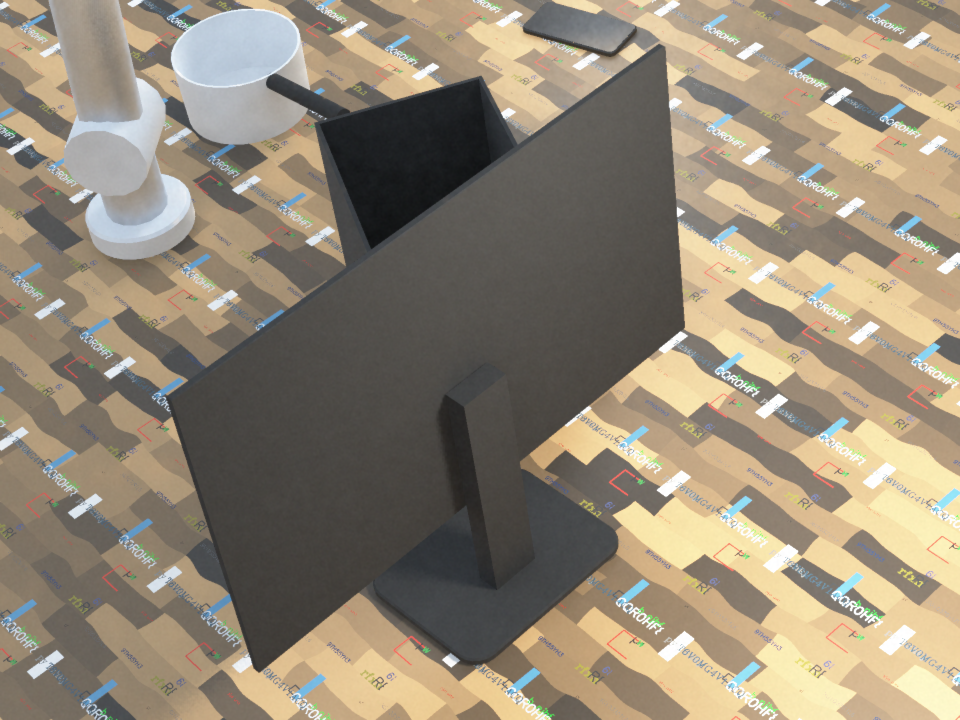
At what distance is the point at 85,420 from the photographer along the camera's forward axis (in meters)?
2.375

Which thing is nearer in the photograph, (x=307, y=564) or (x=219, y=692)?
(x=307, y=564)

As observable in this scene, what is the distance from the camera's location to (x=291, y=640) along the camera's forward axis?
1946 mm

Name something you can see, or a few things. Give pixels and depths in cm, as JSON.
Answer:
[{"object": "phone", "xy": [580, 29], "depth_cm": 278.2}]

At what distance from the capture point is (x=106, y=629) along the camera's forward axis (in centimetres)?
215.1

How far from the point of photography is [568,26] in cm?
279.0

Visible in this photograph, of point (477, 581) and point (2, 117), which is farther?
point (2, 117)

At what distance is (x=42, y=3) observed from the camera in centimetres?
299.8

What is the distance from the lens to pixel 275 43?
109.43 inches

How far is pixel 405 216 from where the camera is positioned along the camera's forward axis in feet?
8.139

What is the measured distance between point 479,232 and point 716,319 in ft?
1.887

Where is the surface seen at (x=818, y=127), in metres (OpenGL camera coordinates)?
(0.422, 0.290, -2.590)

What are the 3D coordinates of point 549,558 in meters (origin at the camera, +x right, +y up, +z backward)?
(0.071, -0.204, -2.134)

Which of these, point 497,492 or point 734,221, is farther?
point 734,221

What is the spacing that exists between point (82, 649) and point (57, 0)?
2.396ft

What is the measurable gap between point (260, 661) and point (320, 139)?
67.1 centimetres

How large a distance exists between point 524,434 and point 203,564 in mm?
389

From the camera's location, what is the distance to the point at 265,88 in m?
2.653
